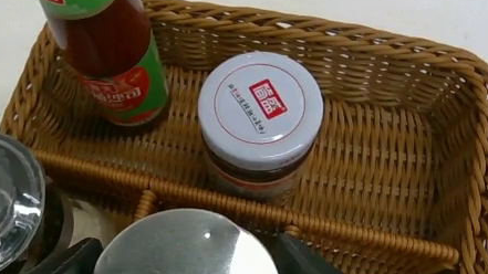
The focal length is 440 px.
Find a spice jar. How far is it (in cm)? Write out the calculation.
Location: (261, 104)
Opposite edges: (239, 194), (274, 53)
Apparent span = √((274 − 239)² + (194 − 53)²) = 145 px
Real span ≈ 7.7 cm
Distance = focal length × real span ÷ apparent span = 440 × 7.7 ÷ 145 = 23.4 cm
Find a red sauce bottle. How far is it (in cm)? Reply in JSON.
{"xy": [99, 23], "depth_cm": 20.7}
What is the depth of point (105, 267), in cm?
11.7
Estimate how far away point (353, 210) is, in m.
0.287
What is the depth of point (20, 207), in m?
0.169
